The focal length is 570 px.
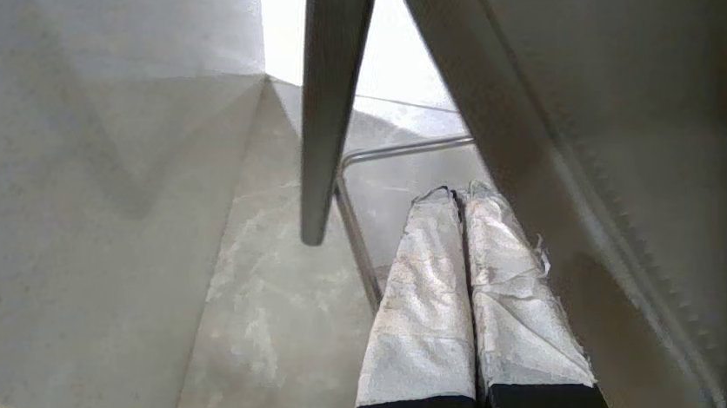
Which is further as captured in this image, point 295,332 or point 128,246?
point 295,332

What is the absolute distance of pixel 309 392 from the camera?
63.5cm

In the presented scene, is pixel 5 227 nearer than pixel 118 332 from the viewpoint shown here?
Yes

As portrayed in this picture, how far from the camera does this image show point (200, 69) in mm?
576

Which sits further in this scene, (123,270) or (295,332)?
(295,332)

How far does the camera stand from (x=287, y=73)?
881mm

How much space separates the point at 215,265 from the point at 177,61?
0.279 metres

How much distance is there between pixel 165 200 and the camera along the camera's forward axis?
20.55 inches

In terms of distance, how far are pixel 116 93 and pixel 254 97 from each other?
421 mm

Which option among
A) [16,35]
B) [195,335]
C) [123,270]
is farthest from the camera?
[195,335]

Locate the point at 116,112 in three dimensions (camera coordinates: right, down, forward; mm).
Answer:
(-168, -62, 406)

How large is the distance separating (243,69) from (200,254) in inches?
9.73

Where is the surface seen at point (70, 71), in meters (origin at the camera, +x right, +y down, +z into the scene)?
(-0.167, -0.075, 0.342)

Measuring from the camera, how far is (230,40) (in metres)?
0.667

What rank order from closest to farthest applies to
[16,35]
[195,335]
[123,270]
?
[16,35] → [123,270] → [195,335]

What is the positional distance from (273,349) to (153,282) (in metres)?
0.192

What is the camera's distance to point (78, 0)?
341 millimetres

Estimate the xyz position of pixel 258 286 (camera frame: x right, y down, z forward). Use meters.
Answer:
(-0.126, 0.101, 0.697)

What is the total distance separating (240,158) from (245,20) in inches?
6.88

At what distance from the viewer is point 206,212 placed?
0.646 m

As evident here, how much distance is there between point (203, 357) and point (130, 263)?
0.733ft

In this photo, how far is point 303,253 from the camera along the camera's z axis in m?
0.726

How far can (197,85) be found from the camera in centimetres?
57.6
